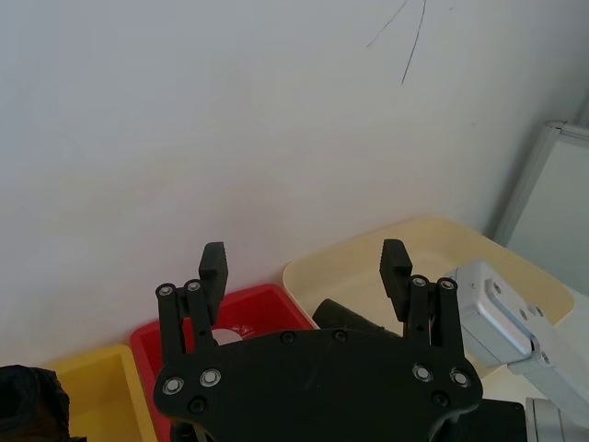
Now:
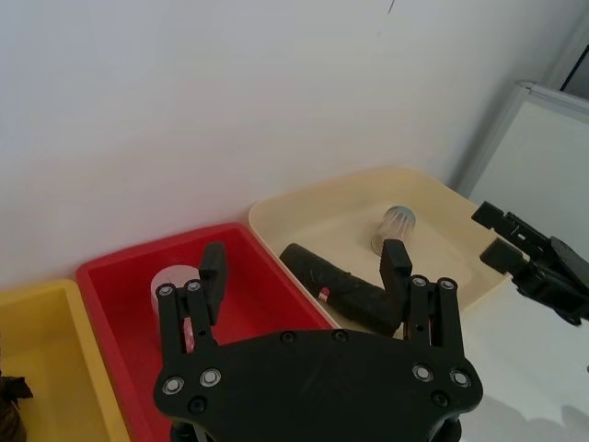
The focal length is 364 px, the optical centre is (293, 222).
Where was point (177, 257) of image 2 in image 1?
[217, 320]
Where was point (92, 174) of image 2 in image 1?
[143, 253]
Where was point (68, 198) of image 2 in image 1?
[123, 275]
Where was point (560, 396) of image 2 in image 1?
out of view
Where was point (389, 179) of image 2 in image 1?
[420, 230]
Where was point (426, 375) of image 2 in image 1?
on the gripper
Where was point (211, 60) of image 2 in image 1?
[240, 149]
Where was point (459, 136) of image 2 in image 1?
[490, 181]
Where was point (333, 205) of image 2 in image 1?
[365, 260]
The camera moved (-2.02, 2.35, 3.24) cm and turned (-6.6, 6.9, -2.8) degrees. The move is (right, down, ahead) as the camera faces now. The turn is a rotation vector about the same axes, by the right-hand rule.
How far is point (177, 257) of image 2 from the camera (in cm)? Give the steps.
Same point in image 1: (217, 320)
Lens distortion: small
Without the rotation = (217, 320) rotated by (6.6, -6.9, 2.8) degrees = (168, 274)
Shift in y = 274 - 257 = 17 px
Pixels from centre = 274 - 222 = 52 px
Depth = (focal length * move down - pixels from centre * move ahead) / shift = (364 * 2.35 - 52 * 3.24) / 17 = (855.4 - 168.48) / 17 = 686.92 / 17 = 40.4 cm
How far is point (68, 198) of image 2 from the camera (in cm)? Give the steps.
Same point in image 1: (123, 275)
Lens distortion: small
Without the rotation = (123, 275) rotated by (6.6, -6.9, 2.8) degrees = (66, 225)
Shift in y = 225 - 198 = 27 px
Pixels from centre = 225 - 222 = 3 px
Depth = (focal length * move down - pixels from centre * move ahead) / shift = (364 * 2.35 - 3 * 3.24) / 27 = (855.4 - 9.72) / 27 = 845.68 / 27 = 31.3 cm
